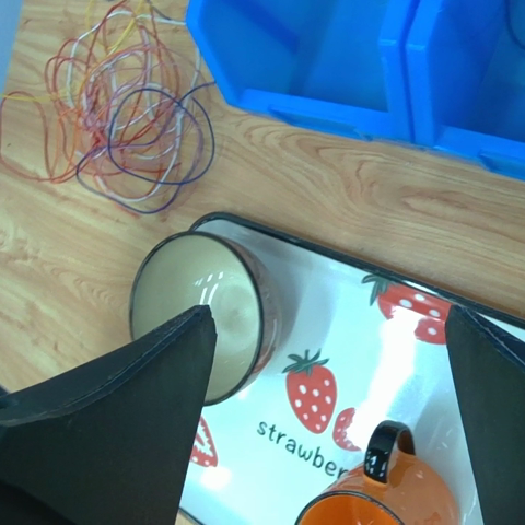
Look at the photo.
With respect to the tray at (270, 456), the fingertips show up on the right side of the frame.
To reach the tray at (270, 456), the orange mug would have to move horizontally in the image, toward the left.
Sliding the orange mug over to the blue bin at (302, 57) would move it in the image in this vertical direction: up.
